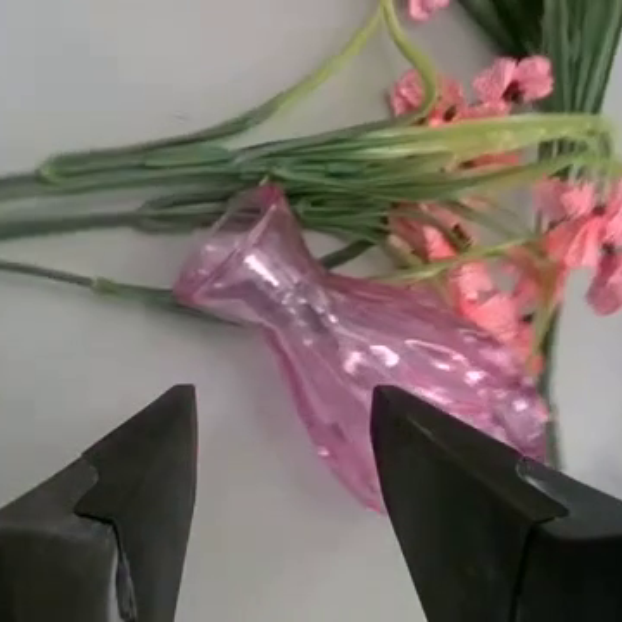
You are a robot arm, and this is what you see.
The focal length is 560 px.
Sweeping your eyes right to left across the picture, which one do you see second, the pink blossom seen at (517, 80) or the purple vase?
the purple vase
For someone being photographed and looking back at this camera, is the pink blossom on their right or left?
left
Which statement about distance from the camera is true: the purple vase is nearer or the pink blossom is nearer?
the purple vase is nearer
